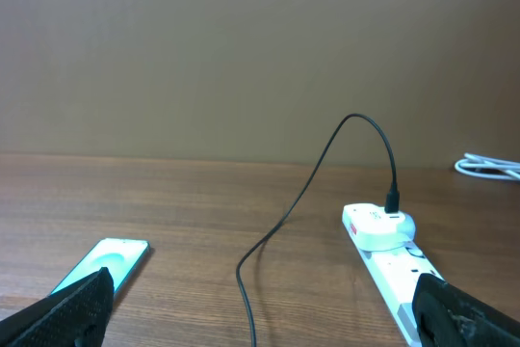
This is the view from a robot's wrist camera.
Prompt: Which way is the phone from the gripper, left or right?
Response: left

